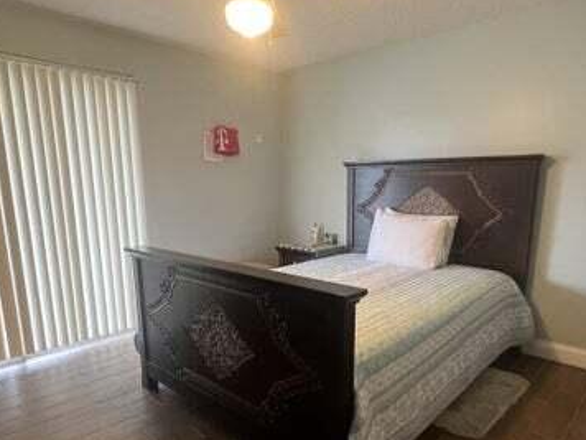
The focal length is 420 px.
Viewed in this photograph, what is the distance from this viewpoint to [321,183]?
4.07 metres

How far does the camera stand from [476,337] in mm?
2236

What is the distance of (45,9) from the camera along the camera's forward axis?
2859 mm

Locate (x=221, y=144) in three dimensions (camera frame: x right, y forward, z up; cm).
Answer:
(-61, 380, 62)

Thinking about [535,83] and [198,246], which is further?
[198,246]

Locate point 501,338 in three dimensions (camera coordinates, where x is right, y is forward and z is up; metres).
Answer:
(1.27, 2.48, -0.73)

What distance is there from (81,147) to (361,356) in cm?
253

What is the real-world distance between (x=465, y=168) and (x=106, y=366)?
2.87 meters

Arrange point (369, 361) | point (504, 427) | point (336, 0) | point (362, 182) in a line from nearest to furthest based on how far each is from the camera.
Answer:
point (369, 361)
point (504, 427)
point (336, 0)
point (362, 182)

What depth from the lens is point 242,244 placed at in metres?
4.12

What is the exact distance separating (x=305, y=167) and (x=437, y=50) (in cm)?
152

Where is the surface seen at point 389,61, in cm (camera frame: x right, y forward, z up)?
(77, 351, 121)

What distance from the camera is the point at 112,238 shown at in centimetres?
328

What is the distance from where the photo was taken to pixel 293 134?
14.1ft

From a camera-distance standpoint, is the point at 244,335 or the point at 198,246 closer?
the point at 244,335

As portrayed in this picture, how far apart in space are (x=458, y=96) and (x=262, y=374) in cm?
246

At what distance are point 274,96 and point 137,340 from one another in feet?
8.85

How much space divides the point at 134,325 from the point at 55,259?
2.73ft

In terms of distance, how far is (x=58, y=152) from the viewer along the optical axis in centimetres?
300

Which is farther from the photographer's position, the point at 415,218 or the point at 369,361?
the point at 415,218

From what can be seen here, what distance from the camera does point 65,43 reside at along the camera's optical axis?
9.77 feet

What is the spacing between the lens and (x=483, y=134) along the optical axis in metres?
3.04

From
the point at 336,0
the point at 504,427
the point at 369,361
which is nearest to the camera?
the point at 369,361
